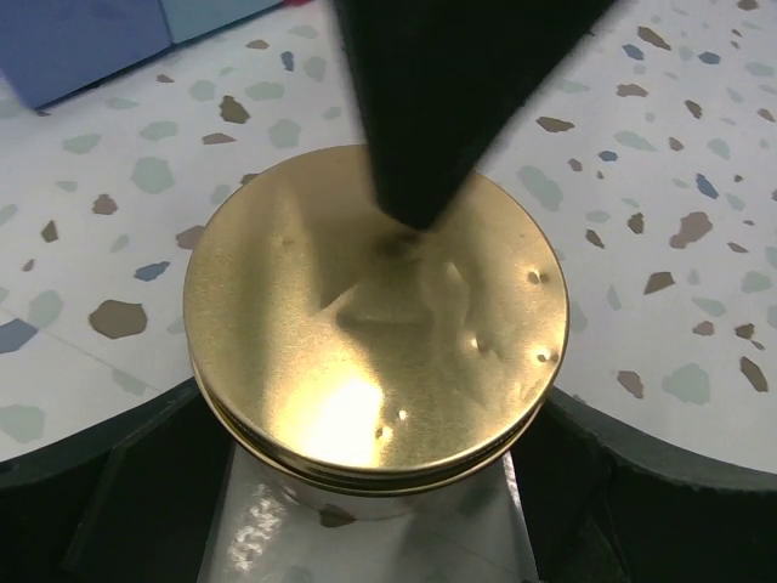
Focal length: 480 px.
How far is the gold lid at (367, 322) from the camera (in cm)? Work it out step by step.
Real span ≈ 7.6 cm
Endpoints: (185, 278), (557, 369)
Span in the image = sqrt((557 - 185)^2 + (369 - 278)^2) = 383 px
Depth = focal length * real span / span in the image = 480 * 7.6 / 383 = 9.5 cm
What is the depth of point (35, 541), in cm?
6.2
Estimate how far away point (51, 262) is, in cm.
16.5
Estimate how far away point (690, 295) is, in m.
0.193
